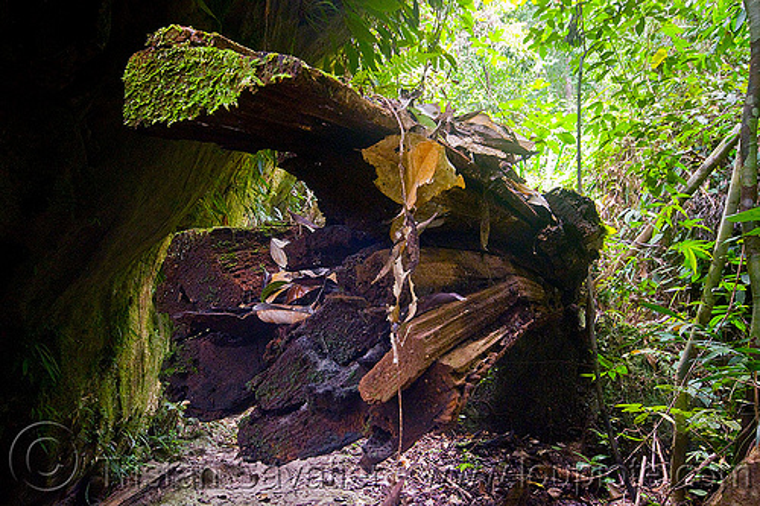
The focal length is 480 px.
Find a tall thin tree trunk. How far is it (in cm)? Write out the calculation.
Location: (692, 336)
Endpoints: (674, 500), (737, 154)
Apparent size = √((737 - 674)² + (500 - 154)²) = 352 px
Actual size ≈ 115.2 cm
Distance = focal length · actual size / apparent size = 480 · 115.2 / 352 = 157.1 cm
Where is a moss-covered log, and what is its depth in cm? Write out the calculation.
Location: (353, 309)
Endpoints: (148, 49), (558, 432)
Apparent size = √((558 - 148)² + (432 - 49)²) = 561 px
Actual size ≈ 159.3 cm
Distance = focal length · actual size / apparent size = 480 · 159.3 / 561 = 136.3 cm
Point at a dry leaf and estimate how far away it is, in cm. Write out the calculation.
Location: (415, 169)
Endpoints: (362, 154), (464, 184)
Apparent size = √((464 - 362)² + (184 - 154)²) = 106 px
Actual size ≈ 25.5 cm
Distance = focal length · actual size / apparent size = 480 · 25.5 / 106 = 115.5 cm
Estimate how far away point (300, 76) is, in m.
0.950
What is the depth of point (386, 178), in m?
1.178
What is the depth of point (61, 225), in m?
1.540
